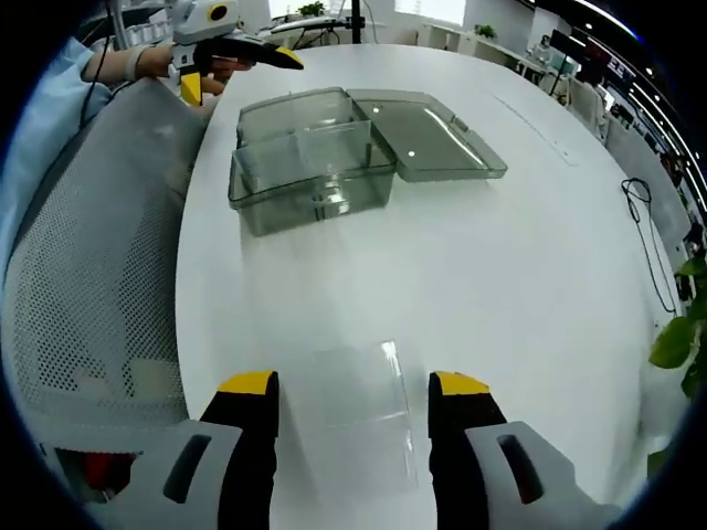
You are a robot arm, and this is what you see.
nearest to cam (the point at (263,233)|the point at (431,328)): The point at (431,328)
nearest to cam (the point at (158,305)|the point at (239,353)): The point at (239,353)
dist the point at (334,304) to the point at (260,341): 5.6 cm
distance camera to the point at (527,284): 15.5 cm
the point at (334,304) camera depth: 15.1 cm
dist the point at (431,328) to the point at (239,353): 12.8 cm
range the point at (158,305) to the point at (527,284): 33.0 cm
